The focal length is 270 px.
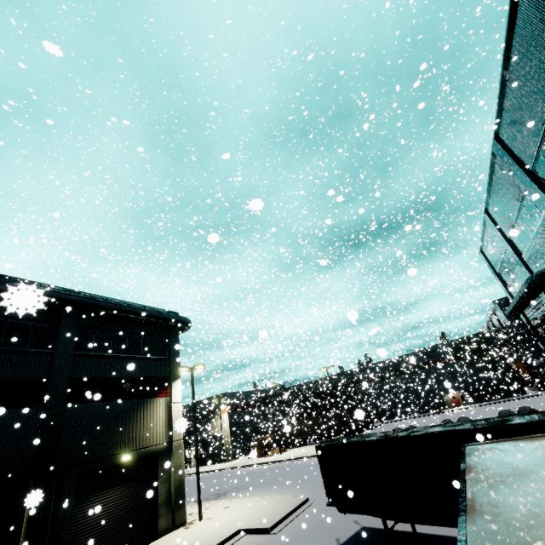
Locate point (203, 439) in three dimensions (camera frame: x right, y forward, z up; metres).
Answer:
(-12.92, 51.34, -31.53)

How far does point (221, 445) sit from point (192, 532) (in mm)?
36634

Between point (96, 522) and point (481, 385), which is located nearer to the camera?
point (96, 522)

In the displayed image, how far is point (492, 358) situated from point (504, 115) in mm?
51017

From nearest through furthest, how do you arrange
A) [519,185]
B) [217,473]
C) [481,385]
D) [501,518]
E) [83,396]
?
[501,518], [519,185], [83,396], [217,473], [481,385]

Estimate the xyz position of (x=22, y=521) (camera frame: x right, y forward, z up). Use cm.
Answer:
(-1139, 1241, -1135)

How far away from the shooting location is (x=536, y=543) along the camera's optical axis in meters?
1.95

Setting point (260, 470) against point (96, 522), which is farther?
point (260, 470)

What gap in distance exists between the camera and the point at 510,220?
1708 cm

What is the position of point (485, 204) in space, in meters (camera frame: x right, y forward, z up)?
(14.92, 19.06, 4.74)

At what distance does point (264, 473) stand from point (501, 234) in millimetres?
32802

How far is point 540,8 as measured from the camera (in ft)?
26.6

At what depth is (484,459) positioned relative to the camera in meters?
4.03

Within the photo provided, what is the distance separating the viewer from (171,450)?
63.2 feet

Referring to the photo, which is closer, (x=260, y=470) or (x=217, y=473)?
(x=260, y=470)

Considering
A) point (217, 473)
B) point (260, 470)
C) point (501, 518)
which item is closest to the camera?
point (501, 518)

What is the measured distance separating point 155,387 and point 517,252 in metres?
26.6

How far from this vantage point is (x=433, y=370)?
5284cm

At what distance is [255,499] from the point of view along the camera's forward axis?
2006cm

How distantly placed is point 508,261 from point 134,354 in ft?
96.7

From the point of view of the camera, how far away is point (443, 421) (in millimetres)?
15047

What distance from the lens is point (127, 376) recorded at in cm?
1894

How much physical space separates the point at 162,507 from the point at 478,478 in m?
21.0
